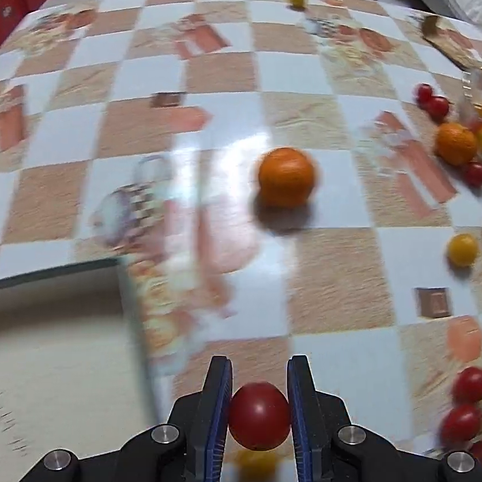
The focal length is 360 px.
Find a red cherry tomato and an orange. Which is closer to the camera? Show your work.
Red cherry tomato: at (259, 415), depth ≈ 10.4 cm
Orange: at (286, 177), depth ≈ 19.6 cm
Compare the depths: 10.4 < 19.6
Answer: red cherry tomato
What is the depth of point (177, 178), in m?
0.23
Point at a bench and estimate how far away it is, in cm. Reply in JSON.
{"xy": [198, 158], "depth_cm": 23.4}
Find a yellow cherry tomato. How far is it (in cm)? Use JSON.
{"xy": [462, 248], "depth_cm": 20.3}
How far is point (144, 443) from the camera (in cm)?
7.3
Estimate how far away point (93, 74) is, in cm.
27.0
